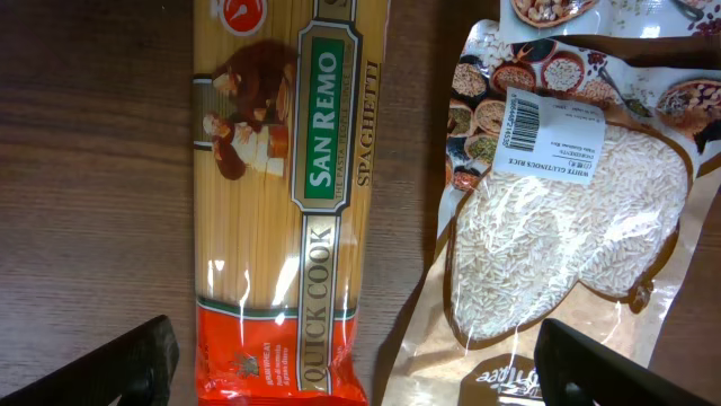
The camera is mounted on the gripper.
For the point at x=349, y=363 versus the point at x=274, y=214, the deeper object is the point at x=349, y=363.
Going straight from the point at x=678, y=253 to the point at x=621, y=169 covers 69 mm.
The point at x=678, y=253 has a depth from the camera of 200 mm.
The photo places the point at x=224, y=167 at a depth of 161 mm.
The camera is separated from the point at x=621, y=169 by 178 mm.
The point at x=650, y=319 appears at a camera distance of 207 mm.
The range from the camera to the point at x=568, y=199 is 181 mm.
